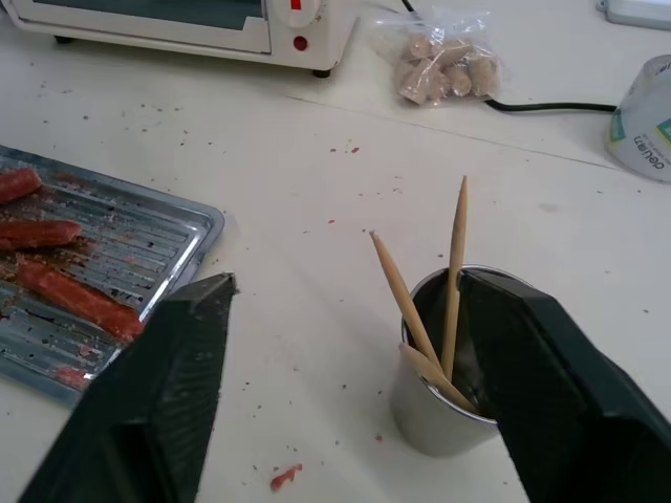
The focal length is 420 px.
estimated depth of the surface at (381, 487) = 21 cm
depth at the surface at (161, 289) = 26 cm
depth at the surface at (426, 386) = 15 cm
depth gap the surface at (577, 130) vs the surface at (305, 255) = 9 cm
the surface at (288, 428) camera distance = 23 cm
